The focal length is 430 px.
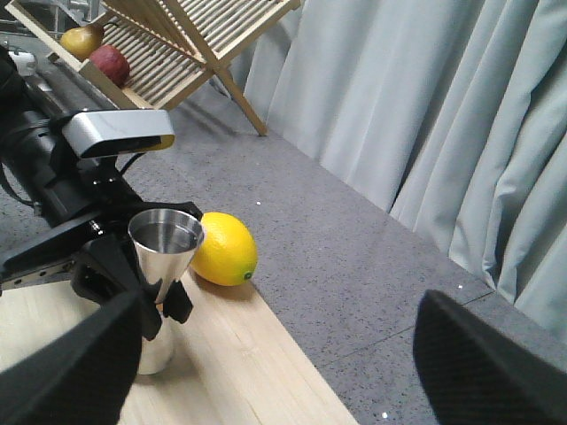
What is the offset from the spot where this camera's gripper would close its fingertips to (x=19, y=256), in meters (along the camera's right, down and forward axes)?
(-0.165, 0.001, 0.153)

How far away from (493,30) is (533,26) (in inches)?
1.93

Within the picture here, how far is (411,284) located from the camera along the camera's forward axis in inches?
22.13

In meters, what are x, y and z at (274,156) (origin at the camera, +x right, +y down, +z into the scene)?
(-0.024, -0.090, 0.828)

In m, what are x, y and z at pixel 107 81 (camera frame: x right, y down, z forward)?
(-0.290, -0.196, 0.708)

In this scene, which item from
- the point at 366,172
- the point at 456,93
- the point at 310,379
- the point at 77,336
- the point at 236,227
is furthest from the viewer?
the point at 366,172

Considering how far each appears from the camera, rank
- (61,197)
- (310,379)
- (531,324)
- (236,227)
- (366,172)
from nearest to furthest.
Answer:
(61,197) < (310,379) < (236,227) < (531,324) < (366,172)

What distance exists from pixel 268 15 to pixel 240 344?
605 mm

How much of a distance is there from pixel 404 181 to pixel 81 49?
658mm

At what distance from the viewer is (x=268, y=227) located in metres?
0.60

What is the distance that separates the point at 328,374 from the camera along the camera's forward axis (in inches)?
15.64

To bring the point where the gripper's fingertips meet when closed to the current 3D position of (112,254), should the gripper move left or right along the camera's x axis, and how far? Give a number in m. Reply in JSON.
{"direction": "left", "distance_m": 0.116}

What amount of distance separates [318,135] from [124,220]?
23.14 inches

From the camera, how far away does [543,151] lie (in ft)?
1.70

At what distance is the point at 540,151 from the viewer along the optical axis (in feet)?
1.71

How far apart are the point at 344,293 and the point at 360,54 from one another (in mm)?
471

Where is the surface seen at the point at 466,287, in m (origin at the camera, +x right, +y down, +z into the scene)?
(0.243, 0.114, 0.591)

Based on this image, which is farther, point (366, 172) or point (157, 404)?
point (366, 172)

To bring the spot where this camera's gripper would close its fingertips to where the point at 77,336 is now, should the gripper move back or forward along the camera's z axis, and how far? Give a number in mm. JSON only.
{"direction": "back", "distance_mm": 29}

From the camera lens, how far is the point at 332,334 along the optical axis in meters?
0.45

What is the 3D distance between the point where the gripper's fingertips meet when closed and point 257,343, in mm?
284

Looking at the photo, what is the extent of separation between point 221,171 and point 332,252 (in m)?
0.25

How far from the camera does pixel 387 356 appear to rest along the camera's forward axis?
0.44 m

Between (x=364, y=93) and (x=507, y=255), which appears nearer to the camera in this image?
(x=507, y=255)

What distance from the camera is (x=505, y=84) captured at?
1.867 feet

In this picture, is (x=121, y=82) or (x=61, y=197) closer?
(x=61, y=197)

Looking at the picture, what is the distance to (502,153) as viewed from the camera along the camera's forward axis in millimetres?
554
